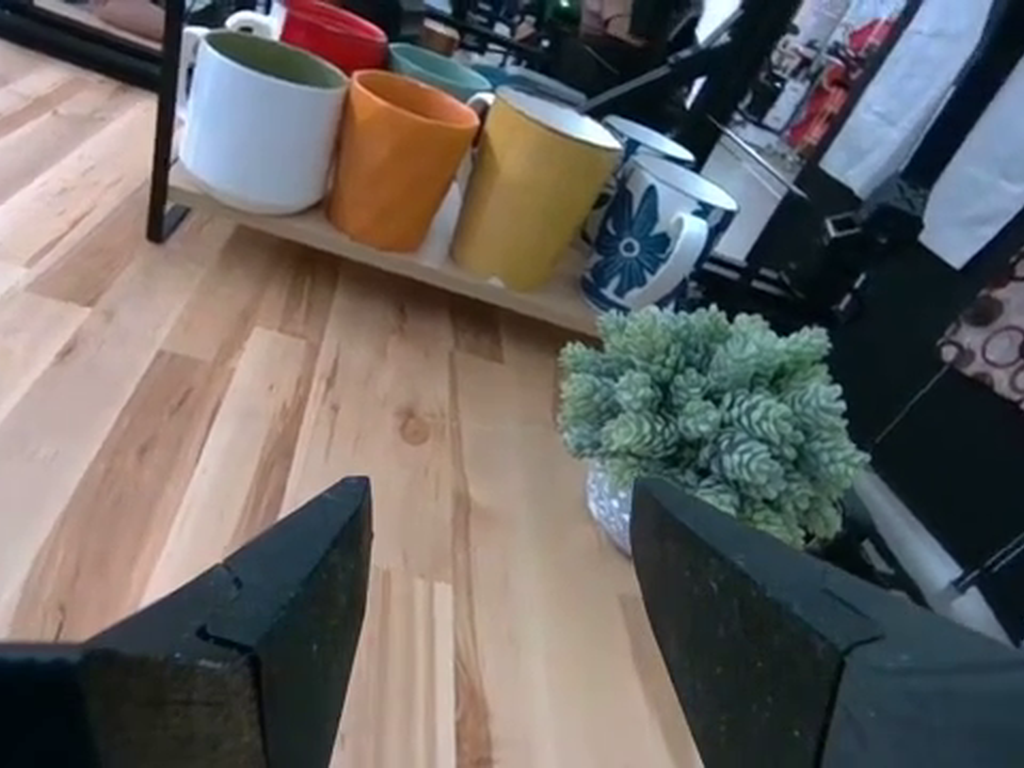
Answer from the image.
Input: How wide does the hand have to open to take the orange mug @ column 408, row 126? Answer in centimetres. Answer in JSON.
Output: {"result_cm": 7.5}
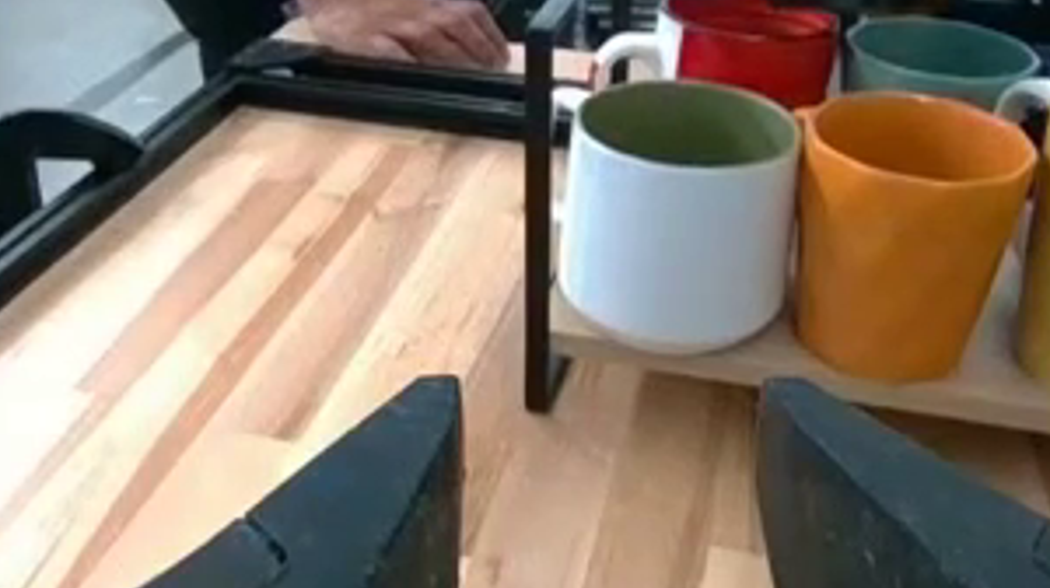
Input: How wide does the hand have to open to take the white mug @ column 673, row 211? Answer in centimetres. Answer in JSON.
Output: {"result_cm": 9.7}
